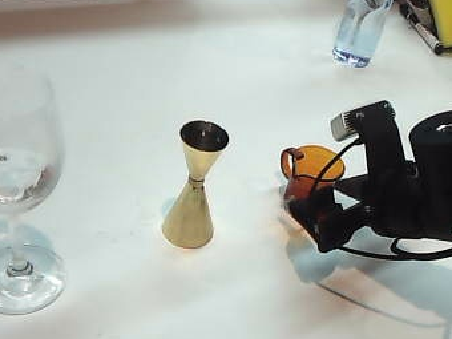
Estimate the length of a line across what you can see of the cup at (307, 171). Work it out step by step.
Real span ~ 6.4 cm
Edges: (284, 175), (343, 166)
Span in pixels = sqrt((343 - 284)**2 + (175 - 166)**2) = 60 px
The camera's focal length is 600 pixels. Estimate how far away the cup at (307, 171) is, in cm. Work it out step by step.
Depth = focal length * real span / span in pixels = 600 * 6.4 / 60 = 64.0 cm
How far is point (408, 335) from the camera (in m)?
0.589
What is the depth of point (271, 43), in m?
0.923
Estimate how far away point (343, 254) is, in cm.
64.6
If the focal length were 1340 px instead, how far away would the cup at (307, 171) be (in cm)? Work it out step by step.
Depth = focal length * real span / span in pixels = 1340 * 6.4 / 60 = 142.9 cm
